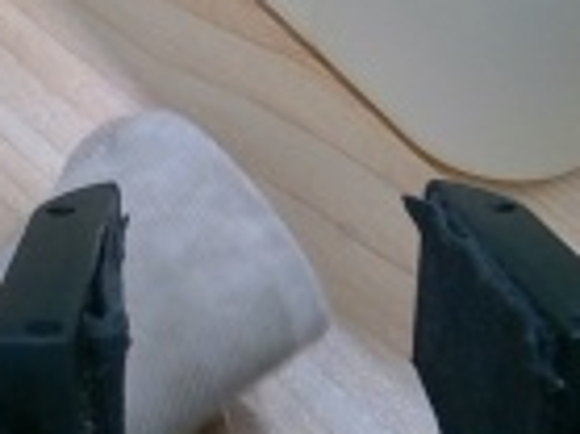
Question: I want to know how far the spot at x=73, y=2 is from the camera.
Answer: It's about 20.7cm away.

Question: What is the distance between the camera and the spot at x=552, y=127?
Answer: It's 17.0cm away.

Question: The spot at x=81, y=60 — depth?
Answer: I'd say 19.7cm.

Question: The spot at x=490, y=427 or the spot at x=22, y=419: which one is farther away from the camera?
Answer: That's the spot at x=490, y=427.

Question: I need to know if the spot at x=198, y=310 is closer than 16cm to the camera. Reply YES or NO.
Answer: YES

